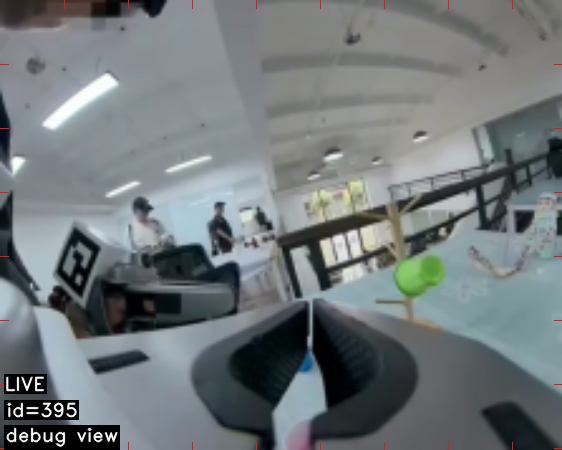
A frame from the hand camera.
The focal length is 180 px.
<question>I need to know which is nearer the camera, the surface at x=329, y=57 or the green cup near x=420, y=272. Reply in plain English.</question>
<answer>Of the surface at x=329, y=57 and the green cup near x=420, y=272, the camera is closer to the green cup near x=420, y=272.</answer>
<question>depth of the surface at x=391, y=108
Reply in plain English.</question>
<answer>The surface at x=391, y=108 sits 4.4 m from the camera.</answer>
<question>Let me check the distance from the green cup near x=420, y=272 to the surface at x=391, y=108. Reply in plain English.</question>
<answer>The segment joining the green cup near x=420, y=272 and the surface at x=391, y=108 has a length of 6.5 m.</answer>
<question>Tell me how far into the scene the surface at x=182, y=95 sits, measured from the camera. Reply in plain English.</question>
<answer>The surface at x=182, y=95 is at a depth of 2.9 m.</answer>
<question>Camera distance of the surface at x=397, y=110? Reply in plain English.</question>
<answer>The camera sees the surface at x=397, y=110 at a depth of 4.6 m.</answer>
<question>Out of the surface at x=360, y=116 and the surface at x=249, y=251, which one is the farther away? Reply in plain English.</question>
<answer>Of the pair the surface at x=360, y=116 and the surface at x=249, y=251, the one farther out is the surface at x=360, y=116.</answer>
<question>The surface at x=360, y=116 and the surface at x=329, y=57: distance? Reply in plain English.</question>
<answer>From the surface at x=360, y=116 to the surface at x=329, y=57 it is 2.8 m.</answer>
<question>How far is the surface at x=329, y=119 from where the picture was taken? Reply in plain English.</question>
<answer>The surface at x=329, y=119 is at a depth of 4.8 m.</answer>
